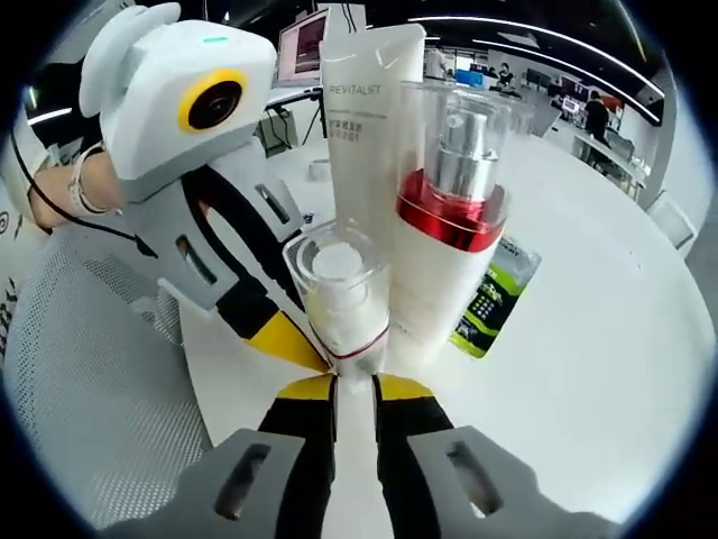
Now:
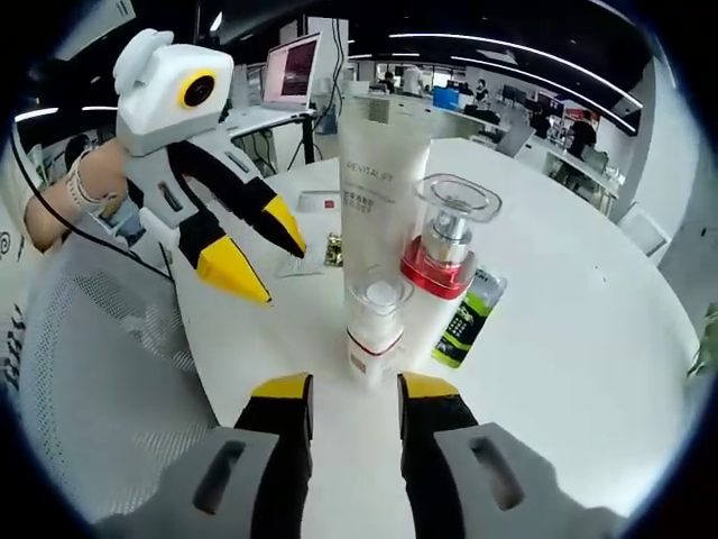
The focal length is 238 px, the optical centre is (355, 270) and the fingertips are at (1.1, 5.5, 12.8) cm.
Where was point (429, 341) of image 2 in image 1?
[449, 317]
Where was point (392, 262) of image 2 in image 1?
[386, 202]
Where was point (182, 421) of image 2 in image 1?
[171, 399]
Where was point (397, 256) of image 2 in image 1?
[393, 193]
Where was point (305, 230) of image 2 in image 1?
[314, 200]
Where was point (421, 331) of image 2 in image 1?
[434, 301]
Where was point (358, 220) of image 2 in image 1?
[346, 152]
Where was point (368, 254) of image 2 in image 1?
[360, 194]
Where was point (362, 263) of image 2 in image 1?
[356, 210]
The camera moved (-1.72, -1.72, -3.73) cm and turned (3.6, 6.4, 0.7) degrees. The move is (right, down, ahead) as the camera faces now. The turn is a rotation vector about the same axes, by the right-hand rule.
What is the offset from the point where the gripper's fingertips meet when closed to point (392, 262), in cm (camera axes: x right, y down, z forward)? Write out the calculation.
Match in image 1: (386, 202)
Lens distortion: small
Without the rotation = (386, 202) rotated by (-3.6, -6.4, -0.7) degrees = (358, 218)
Parallax in y = 218 - 262 = -44 px
Pixels from centre = 218 - 270 = -52 px
Depth = (focal length · move down - pixels from centre · move ahead) / parallax = (238 · (-1.72) - (-52) · (-3.73)) / (-44) = (-409.36 - 193.96) / (-44) = -603.32 / (-44) = 13.7 cm
Right of the camera = (x - centre x) · depth / focal length = (392 - 355) · 13.7 / 238 = 2.1 cm
Down from the camera = (y - centre y) · depth / focal length = (262 - 270) · 13.7 / 238 = -0.5 cm
Offset = (right, down, depth) - fingertips = (2.1, -0.5, 13.7) - (1.1, 5.5, 12.8) = (1.0, -6.0, 0.9) cm
Would closing now pinch that exact spot? no
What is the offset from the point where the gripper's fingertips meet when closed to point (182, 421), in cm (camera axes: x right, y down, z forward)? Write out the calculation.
Match in image 1: (171, 399)
Lens distortion: too large to triangulate
Depth ≈ 14.1 cm
Right of the camera ≈ -16.0 cm
Down from the camera ≈ 14.0 cm
Offset = (right, down, depth) - fingertips = (-16.0, 14.0, 14.1) - (1.1, 5.5, 12.8) = (-17.1, 8.5, 1.3) cm
Would closing now pinch that exact spot? no
